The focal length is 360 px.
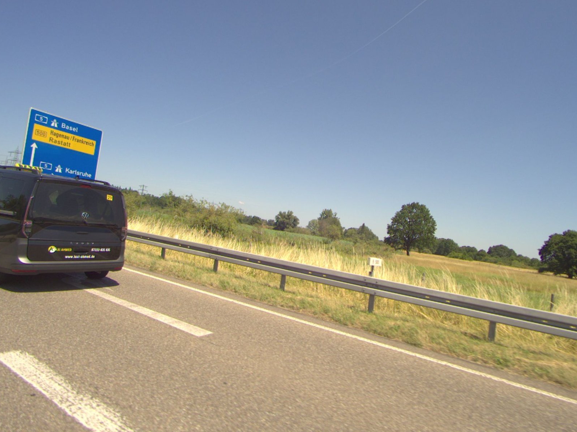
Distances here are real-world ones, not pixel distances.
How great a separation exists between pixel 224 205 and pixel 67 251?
3726 centimetres

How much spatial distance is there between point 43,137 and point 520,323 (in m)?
20.2

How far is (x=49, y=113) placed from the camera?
1762cm

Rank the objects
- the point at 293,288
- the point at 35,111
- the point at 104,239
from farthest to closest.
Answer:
the point at 35,111, the point at 293,288, the point at 104,239

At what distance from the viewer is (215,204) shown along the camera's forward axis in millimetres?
44044

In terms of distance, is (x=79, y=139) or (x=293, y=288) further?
(x=79, y=139)

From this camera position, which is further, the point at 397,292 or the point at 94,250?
the point at 397,292

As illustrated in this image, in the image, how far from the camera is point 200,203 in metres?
43.0

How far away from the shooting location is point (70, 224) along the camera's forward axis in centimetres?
491

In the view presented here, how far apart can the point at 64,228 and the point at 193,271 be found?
3917 millimetres

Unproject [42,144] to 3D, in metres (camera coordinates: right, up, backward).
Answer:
(-11.66, 3.24, -17.48)

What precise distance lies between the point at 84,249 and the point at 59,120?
53.0 feet

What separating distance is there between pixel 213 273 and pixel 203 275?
0.35 meters

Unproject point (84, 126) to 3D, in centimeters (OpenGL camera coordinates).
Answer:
(-1044, 441, -1887)

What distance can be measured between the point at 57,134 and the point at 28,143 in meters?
1.32

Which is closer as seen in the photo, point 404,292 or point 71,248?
point 71,248

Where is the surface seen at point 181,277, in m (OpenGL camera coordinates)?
(-2.40, -1.34, -8.08)

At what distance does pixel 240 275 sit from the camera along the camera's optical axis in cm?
898

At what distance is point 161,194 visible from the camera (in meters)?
58.9

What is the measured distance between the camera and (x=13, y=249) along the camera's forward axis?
5351 millimetres

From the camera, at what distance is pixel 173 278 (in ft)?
26.4

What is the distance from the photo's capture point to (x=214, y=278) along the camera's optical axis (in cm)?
796

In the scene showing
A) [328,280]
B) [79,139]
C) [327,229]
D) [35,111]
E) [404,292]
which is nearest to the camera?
[404,292]
